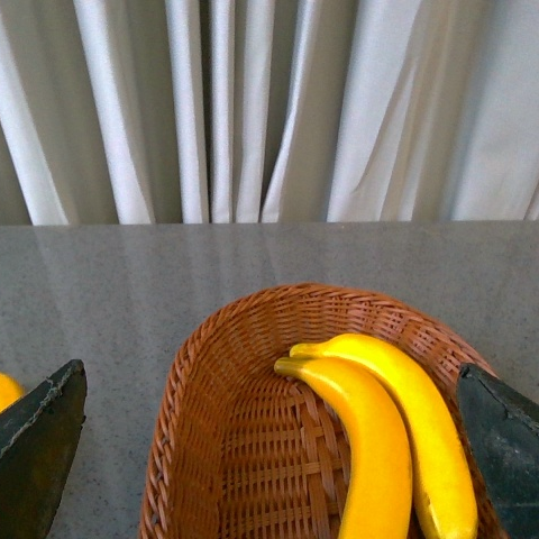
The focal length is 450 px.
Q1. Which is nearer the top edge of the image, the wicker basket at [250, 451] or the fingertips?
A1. the fingertips

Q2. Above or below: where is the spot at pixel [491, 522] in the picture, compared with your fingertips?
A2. below

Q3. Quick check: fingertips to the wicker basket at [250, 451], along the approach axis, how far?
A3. 14.7 cm

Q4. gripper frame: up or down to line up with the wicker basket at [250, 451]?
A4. down

